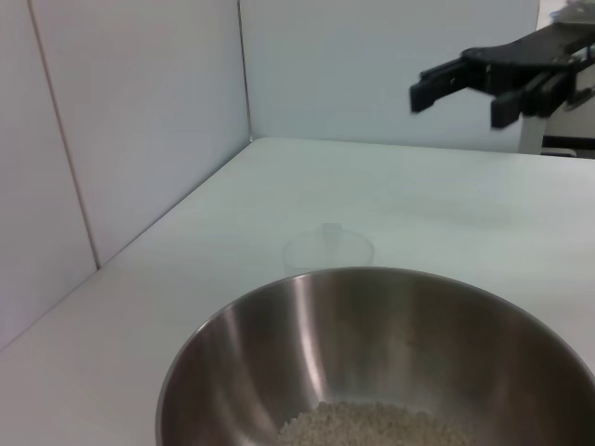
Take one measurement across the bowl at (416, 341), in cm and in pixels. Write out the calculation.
Real span ≈ 22.1 cm
Edge pixels: (177, 356), (577, 356)
Span in pixels = 577 − 177 = 400 px
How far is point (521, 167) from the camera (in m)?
0.720
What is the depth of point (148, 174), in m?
0.628
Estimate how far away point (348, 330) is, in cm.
40.1
